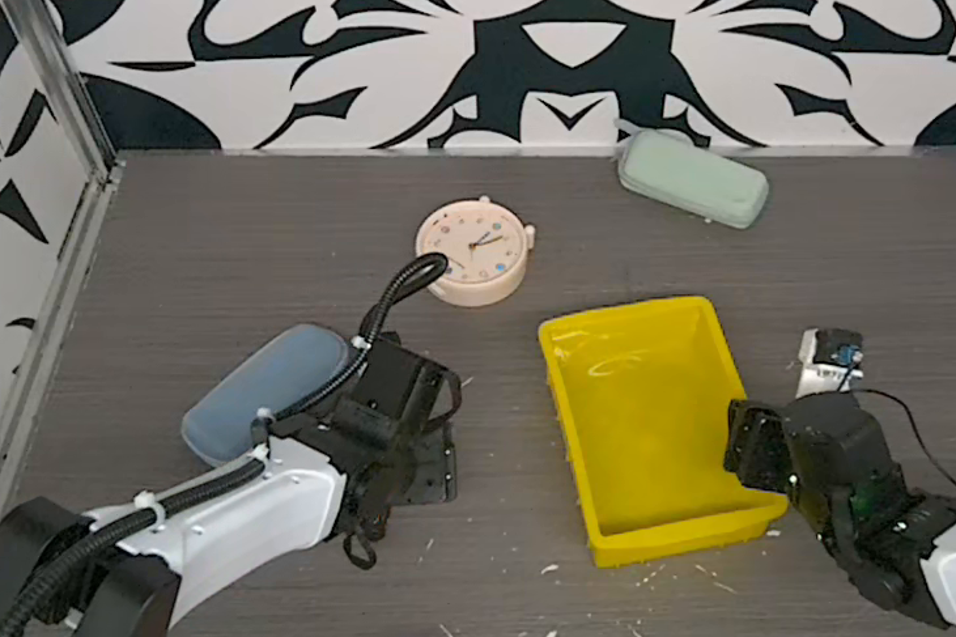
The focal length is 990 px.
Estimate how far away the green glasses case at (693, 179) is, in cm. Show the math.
Opposite edges: (620, 150), (766, 208)
Actual span ≈ 18.8 cm
Span in the image = √((766 − 620)² + (208 − 150)²) = 157 px
Depth = focal length × actual span ÷ span in the image = 990 × 18.8 ÷ 157 = 118.5 cm
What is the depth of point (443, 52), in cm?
117.1
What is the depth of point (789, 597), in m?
0.89
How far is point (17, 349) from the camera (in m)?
1.11
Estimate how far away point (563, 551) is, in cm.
90.8
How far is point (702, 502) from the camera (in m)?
0.94
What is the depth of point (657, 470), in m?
0.95
